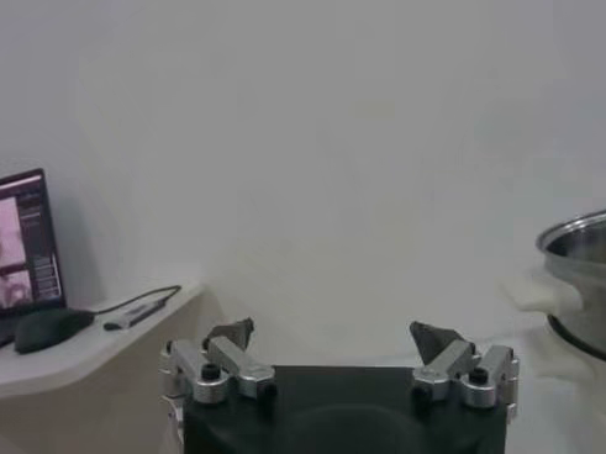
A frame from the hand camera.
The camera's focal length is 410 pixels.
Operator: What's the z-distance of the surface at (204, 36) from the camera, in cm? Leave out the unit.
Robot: 69.9
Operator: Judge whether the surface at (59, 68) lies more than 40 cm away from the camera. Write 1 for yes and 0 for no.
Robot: 1
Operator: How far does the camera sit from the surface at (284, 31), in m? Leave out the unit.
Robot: 0.676
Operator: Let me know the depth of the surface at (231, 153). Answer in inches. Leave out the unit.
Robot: 28.0
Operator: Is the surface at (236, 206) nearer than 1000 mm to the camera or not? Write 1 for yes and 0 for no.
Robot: 1
